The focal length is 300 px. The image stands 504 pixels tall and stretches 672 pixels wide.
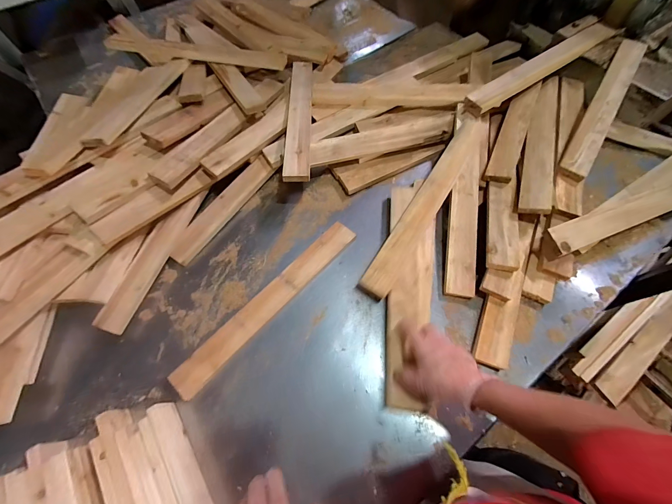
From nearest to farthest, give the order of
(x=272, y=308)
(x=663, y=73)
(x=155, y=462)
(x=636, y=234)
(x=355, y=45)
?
(x=155, y=462) → (x=272, y=308) → (x=636, y=234) → (x=663, y=73) → (x=355, y=45)

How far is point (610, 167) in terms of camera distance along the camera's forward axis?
834 mm

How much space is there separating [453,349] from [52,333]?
32.16 inches

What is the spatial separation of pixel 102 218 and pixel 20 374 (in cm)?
32.3

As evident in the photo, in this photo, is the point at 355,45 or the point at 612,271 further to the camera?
the point at 355,45

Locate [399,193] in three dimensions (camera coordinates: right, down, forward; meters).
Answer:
(0.158, -0.145, 0.734)

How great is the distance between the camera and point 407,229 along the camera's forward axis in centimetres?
65.7

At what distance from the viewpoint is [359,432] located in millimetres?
536

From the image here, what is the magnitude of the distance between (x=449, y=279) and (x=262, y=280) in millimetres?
417

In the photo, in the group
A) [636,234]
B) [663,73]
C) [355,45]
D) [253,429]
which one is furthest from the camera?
[355,45]

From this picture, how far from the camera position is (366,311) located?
63.7 centimetres

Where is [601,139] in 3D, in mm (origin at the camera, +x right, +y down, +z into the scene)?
(662, -281, 736)

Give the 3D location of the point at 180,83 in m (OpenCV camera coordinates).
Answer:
(-0.444, -0.483, 0.845)

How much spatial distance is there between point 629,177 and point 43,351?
1491mm

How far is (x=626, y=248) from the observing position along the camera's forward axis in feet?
2.36

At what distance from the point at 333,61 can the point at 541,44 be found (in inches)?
28.40

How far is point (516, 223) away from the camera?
2.190ft

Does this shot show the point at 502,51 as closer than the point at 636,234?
No

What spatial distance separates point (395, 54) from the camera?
1.06 meters

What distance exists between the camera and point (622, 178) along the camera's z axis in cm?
82.8

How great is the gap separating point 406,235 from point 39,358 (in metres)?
0.79

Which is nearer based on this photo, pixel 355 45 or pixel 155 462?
pixel 155 462

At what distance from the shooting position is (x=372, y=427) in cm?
53.6
